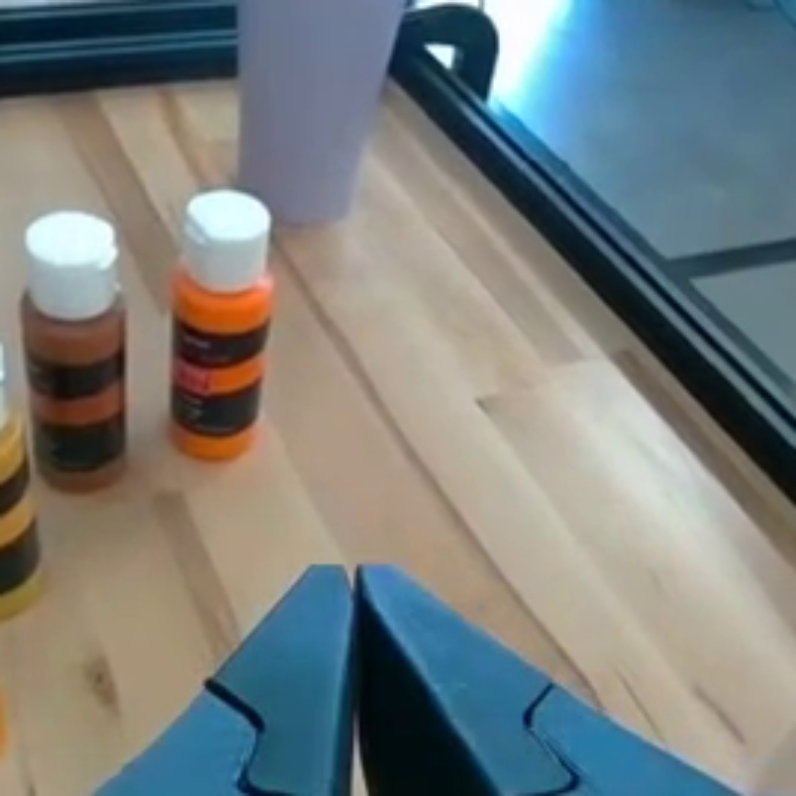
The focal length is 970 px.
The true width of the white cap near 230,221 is 2.5 cm.
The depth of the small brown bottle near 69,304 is 29.0 cm.
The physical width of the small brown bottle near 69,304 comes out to 3.1 cm.
